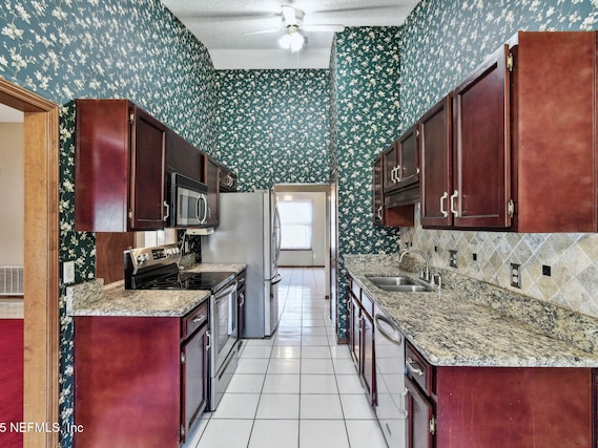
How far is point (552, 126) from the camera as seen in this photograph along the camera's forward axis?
114cm

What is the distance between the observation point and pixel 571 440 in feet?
3.66

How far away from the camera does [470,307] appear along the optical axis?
5.90 feet

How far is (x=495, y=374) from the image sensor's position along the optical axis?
1134mm

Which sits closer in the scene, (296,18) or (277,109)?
(296,18)

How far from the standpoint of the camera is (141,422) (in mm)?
1804

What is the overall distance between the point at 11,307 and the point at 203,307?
463 cm

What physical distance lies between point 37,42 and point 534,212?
2.48m

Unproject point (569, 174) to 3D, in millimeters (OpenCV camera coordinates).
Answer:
(1031, -188, 1147)

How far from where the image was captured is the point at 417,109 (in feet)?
10.2

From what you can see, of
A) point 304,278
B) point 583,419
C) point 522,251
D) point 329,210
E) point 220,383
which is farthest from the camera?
point 304,278

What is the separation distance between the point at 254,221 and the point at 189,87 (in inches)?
72.6

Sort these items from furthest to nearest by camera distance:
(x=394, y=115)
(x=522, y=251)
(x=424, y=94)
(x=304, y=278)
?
(x=304, y=278), (x=394, y=115), (x=424, y=94), (x=522, y=251)

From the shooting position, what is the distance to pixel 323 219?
1001cm

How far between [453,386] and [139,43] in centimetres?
332

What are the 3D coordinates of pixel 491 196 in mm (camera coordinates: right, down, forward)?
(803, -114, 1260)

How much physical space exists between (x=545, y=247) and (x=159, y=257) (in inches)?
111

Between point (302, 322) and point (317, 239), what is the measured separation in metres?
5.66

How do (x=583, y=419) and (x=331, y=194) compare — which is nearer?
(x=583, y=419)

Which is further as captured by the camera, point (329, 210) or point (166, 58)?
point (329, 210)

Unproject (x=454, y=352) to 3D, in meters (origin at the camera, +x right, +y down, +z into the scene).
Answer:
(0.60, 0.50, 1.17)

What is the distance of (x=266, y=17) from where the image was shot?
135 inches

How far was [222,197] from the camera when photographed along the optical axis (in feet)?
12.5
